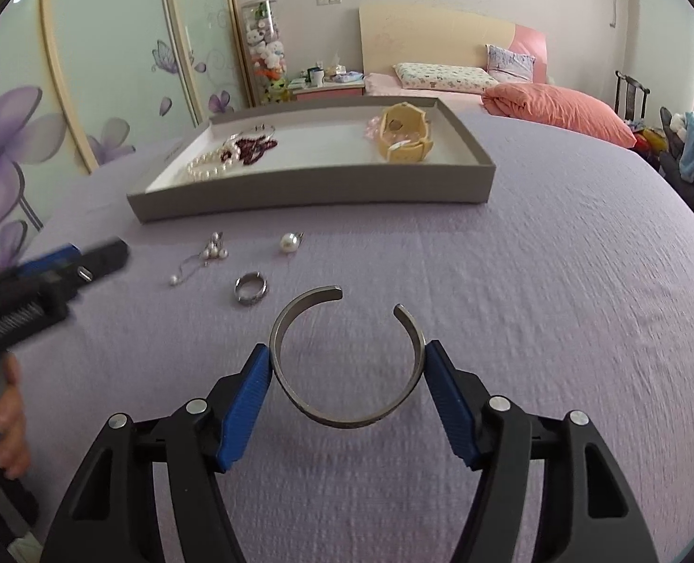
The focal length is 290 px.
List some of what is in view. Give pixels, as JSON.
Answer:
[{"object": "silver ring", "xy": [251, 288]}, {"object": "silver cuff bangle", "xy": [345, 420]}, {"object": "pearl chain", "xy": [205, 260]}]

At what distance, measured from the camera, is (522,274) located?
0.165 meters

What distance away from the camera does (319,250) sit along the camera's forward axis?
0.629ft

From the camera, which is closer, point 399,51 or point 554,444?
point 554,444

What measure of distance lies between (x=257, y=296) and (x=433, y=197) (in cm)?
14.6

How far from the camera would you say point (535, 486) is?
87 millimetres

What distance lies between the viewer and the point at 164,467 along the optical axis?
104 millimetres

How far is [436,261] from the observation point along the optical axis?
0.178m

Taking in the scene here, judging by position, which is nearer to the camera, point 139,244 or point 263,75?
point 139,244

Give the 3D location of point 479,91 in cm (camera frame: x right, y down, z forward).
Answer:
(82.5, -117.8, 139.1)

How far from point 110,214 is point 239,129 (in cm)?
21.4

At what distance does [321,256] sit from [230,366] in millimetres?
89

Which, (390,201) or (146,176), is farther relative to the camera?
(146,176)

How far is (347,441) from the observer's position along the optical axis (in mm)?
115

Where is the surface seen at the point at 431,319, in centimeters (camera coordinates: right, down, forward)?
(4.5, 2.1, 15.2)

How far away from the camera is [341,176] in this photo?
200 millimetres

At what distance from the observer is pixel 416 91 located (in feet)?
4.646

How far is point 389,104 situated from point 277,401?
367mm
